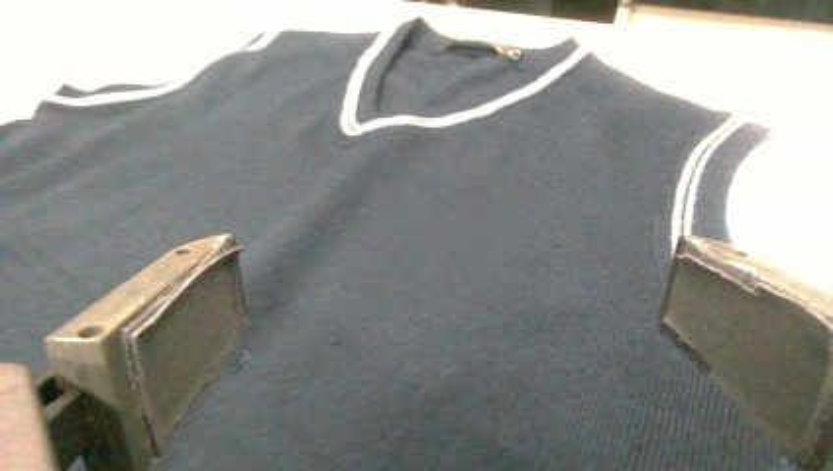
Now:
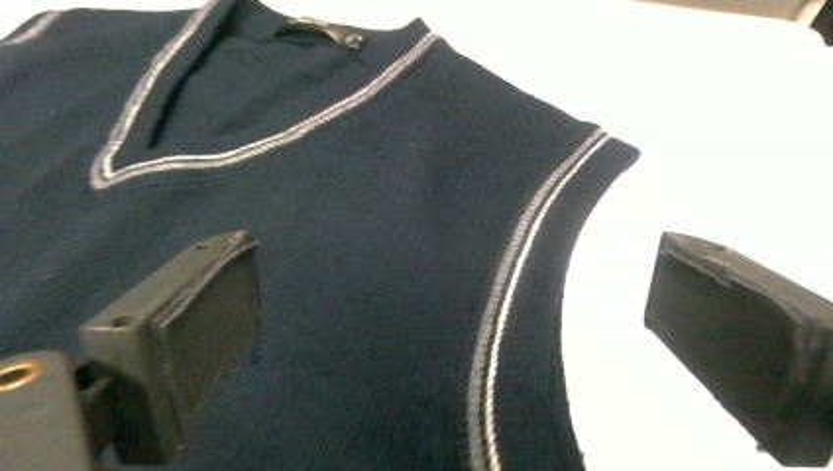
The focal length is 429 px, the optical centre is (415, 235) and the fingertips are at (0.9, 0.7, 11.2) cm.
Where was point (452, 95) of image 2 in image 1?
[606, 90]
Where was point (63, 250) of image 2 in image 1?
[333, 173]
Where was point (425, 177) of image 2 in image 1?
[598, 140]
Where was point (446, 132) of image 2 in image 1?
[606, 114]
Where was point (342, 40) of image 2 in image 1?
[505, 53]
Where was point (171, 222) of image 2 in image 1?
[410, 159]
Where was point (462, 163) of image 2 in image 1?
[626, 133]
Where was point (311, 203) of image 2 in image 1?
[511, 152]
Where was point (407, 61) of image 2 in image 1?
[566, 66]
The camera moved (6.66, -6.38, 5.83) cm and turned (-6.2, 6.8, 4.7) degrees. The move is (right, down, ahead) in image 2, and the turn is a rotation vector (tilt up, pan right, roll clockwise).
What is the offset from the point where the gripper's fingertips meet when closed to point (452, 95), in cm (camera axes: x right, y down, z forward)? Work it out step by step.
Same point in image 1: (606, 90)
Lens distortion: small
Without the rotation = (606, 90) rotated by (6.2, -6.8, -4.7) degrees = (541, 30)
Parallax in x = 541 - 452 = 89 px
Pixels from centre = 541 - 415 = 126 px
Depth = (focal length * move right - pixels from centre * move ahead) / parallax = (429 * 6.66 - 126 * 5.83) / 89 = (2857.14 - 734.58) / 89 = 2122.56 / 89 = 23.8 cm
Right of the camera = (x - centre x) * depth / focal length = (452 - 415) * 23.8 / 429 = 2.1 cm
Down from the camera = (y - centre y) * depth / focal length = (95 - 235) * 23.8 / 429 = -7.8 cm
Offset = (right, down, depth) - fingertips = (2.1, -7.8, 23.8) - (0.9, 0.7, 11.2) = (1.2, -8.5, 12.6) cm
Between the fingers? no
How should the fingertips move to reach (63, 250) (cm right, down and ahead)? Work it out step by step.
Same point in image 1: (333, 173)
Lens distortion: small
Without the rotation = (333, 173) rotated by (6.2, -6.8, -4.7) degrees = (269, 131)
Parallax in x = 269 - 63 = 206 px
Pixels from centre = 269 - 415 = -146 px
Depth = (focal length * move right - pixels from centre * move ahead) / parallax = (429 * 6.66 - (-146) * 5.83) / 206 = (2857.14 - (-851.18)) / 206 = 3708.32 / 206 = 18.0 cm
Right of the camera = (x - centre x) * depth / focal length = (63 - 415) * 18.0 / 429 = -14.8 cm
Down from the camera = (y - centre y) * depth / focal length = (250 - 235) * 18.0 / 429 = 0.6 cm
Offset = (right, down, depth) - fingertips = (-14.8, 0.6, 18.0) - (0.9, 0.7, 11.2) = (-15.7, -0.1, 6.8) cm
Between the fingers? no
